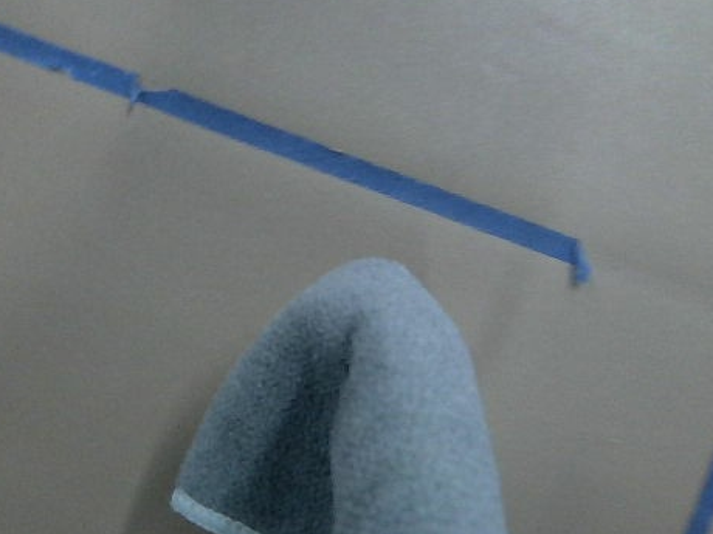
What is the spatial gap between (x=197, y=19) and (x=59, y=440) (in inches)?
6.67

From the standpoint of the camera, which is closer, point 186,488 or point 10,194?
point 186,488

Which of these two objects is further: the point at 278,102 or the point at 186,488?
the point at 278,102

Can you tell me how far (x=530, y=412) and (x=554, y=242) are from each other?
0.07m

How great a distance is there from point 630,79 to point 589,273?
0.08m

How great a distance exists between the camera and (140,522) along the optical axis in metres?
0.28

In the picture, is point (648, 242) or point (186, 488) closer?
point (186, 488)

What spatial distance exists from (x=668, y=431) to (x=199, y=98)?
0.22 metres

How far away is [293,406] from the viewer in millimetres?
208

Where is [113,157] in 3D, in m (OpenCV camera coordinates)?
(-0.092, -0.042, 0.272)

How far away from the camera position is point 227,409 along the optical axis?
0.728 ft

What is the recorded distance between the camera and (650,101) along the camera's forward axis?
279mm

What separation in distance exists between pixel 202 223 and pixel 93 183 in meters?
0.04

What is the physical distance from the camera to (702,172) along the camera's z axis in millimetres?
280

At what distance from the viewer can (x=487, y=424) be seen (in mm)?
281

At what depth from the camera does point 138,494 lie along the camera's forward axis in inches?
10.88

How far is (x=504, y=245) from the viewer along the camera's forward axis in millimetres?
278

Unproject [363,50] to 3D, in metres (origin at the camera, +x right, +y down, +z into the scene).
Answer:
(0.003, -0.083, 0.274)

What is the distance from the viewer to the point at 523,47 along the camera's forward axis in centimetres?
27.6

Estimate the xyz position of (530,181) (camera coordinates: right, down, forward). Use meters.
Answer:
(0.067, -0.033, 0.278)

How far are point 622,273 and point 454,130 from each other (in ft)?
0.28
